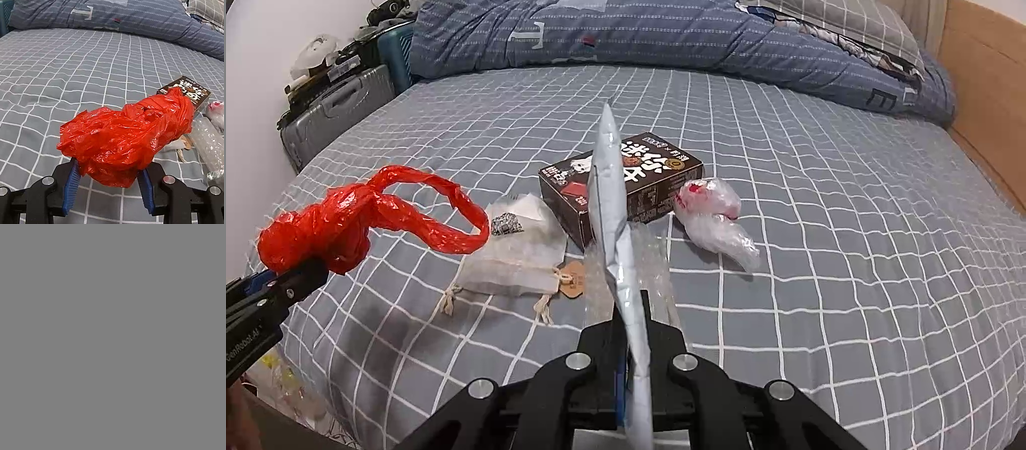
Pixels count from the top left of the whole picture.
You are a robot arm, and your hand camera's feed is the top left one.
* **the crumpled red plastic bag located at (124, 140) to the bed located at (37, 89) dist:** 32 centimeters
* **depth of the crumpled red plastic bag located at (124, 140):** 9 centimeters
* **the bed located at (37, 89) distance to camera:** 35 centimeters
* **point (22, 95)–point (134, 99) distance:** 26 centimeters
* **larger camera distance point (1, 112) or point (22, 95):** Point (22, 95)
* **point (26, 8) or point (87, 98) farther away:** Point (26, 8)
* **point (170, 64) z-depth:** 58 centimeters
